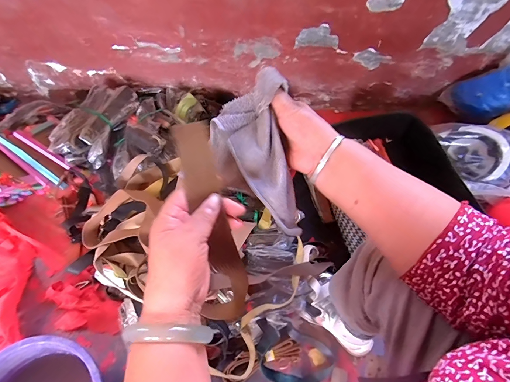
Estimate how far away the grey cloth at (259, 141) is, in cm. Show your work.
Endpoints: (272, 67), (288, 235)
True size ≈ 20.5 cm
Size in the image = √((288 - 272)² + (235 - 67)²) = 169 px
Focal length ≈ 290 px
Depth = focal length · true size / size in the image = 290 · 20.5 / 169 = 35.2 cm
